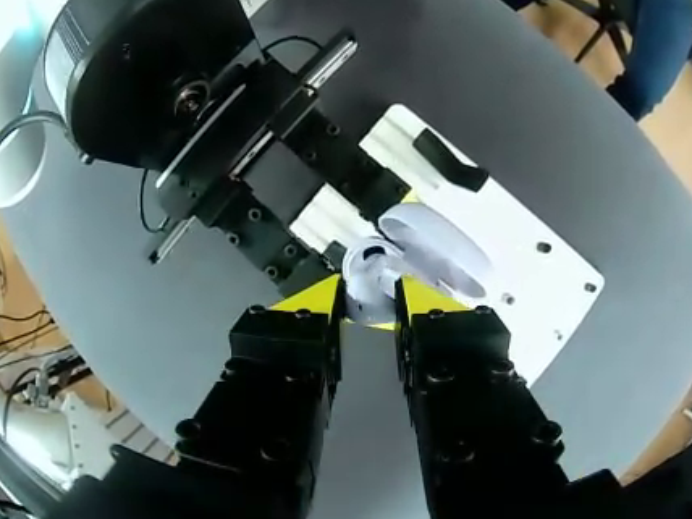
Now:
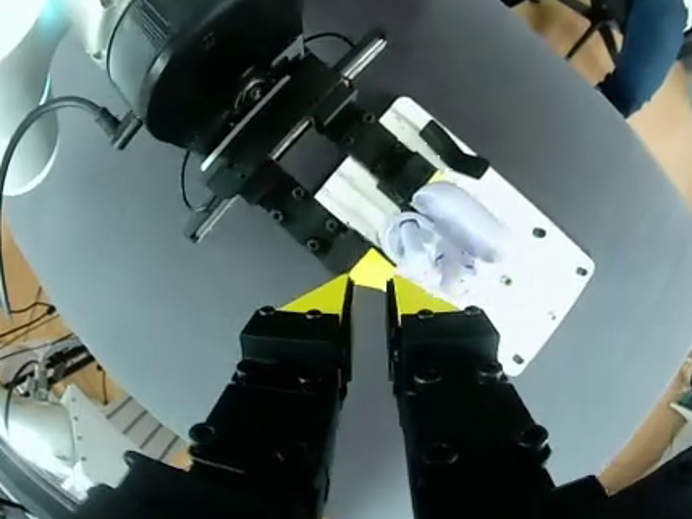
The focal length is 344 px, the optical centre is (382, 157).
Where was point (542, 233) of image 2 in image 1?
[547, 248]
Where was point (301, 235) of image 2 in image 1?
[259, 260]
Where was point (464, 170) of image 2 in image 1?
[462, 182]
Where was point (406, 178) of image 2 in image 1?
[377, 198]
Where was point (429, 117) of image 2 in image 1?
[423, 125]
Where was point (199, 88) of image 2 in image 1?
[129, 103]
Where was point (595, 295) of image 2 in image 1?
[605, 310]
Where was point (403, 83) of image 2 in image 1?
[399, 90]
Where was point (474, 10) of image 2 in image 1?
[476, 13]
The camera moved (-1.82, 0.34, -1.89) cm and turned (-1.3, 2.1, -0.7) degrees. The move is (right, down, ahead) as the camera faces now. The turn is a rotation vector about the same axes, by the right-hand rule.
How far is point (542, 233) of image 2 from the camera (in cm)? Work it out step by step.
Match in image 1: (547, 248)
Lens distortion: too large to triangulate
Depth by eye ≈ 32.1 cm
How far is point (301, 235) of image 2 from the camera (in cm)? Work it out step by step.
Match in image 1: (259, 260)
Lens distortion: too large to triangulate
Depth by eye ≈ 14.5 cm
